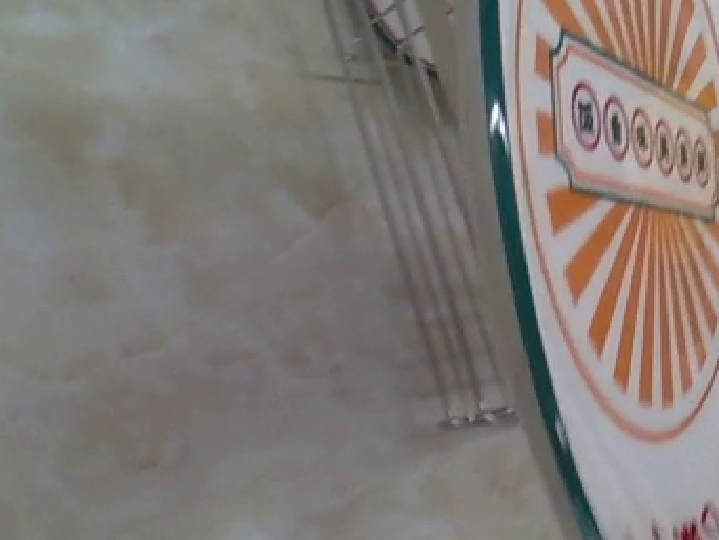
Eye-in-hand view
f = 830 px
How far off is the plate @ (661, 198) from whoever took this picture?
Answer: 17.9 centimeters.
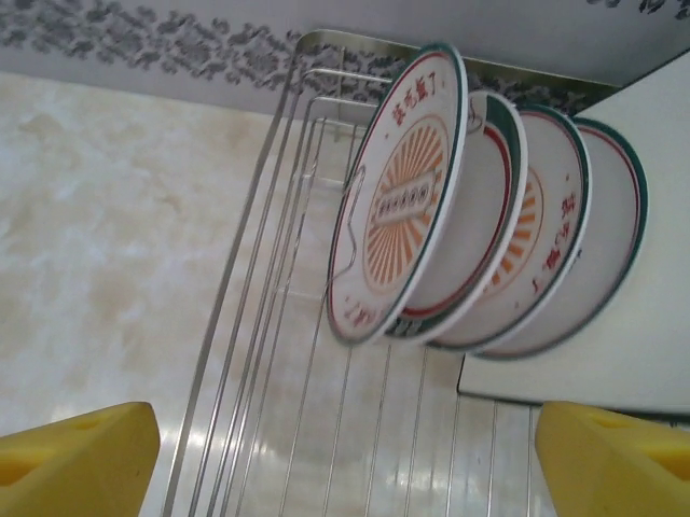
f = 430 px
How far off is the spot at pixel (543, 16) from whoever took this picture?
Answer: 29.1 centimeters.
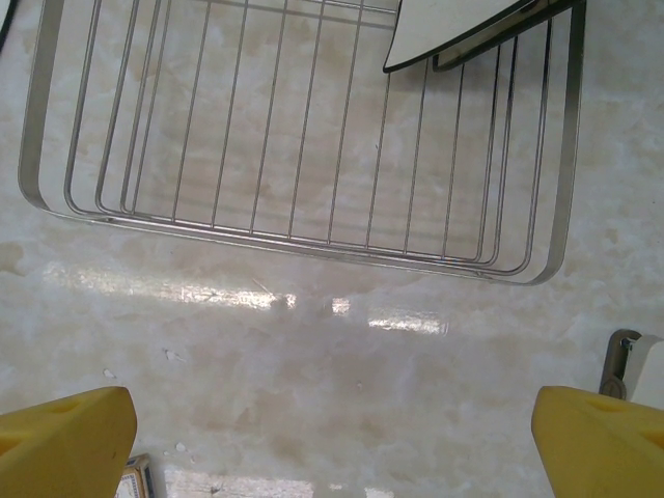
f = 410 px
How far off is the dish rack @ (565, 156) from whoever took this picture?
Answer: 25.2 centimeters.
